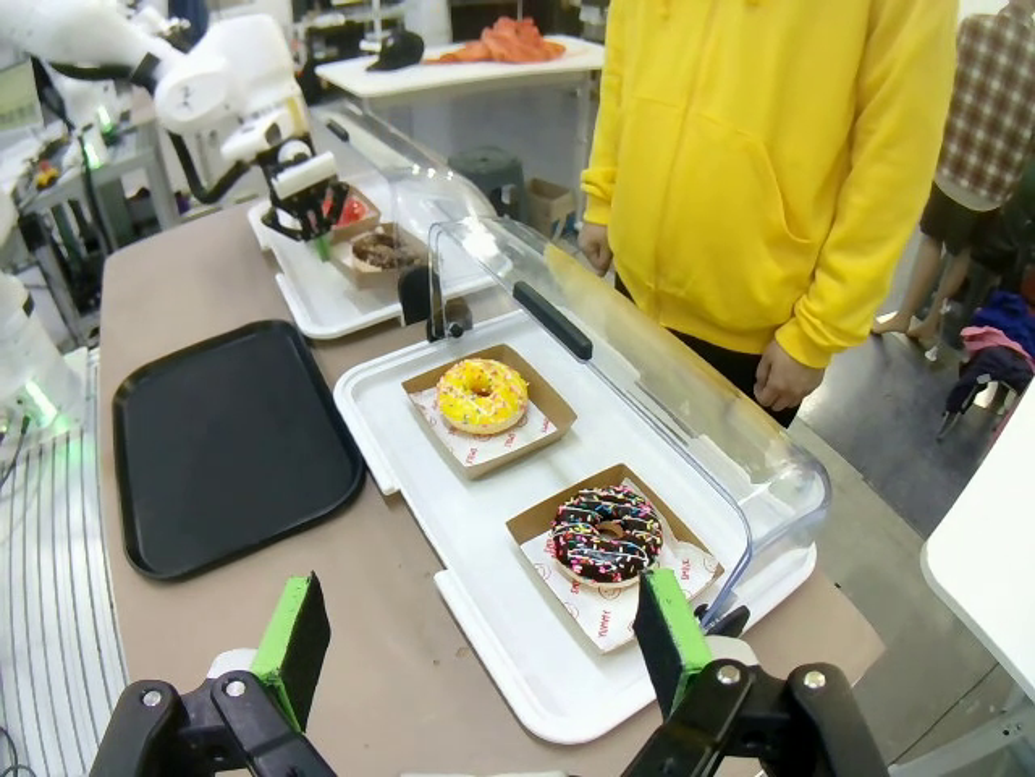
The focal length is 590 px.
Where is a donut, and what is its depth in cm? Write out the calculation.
Position in the image: (482, 395)
Endpoints: (437, 397), (528, 397)
Apparent size = 528 - 437 = 91 px
Real size: about 9.2 cm
Distance = focal length * real size / apparent size = 590 * 9.2 / 91 = 59.6 cm
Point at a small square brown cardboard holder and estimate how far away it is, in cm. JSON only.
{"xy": [544, 397], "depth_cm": 60.5}
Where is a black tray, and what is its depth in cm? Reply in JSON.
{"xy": [235, 449], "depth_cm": 57.9}
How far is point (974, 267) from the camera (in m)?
1.946
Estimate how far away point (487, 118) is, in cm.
251.3
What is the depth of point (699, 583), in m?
0.451
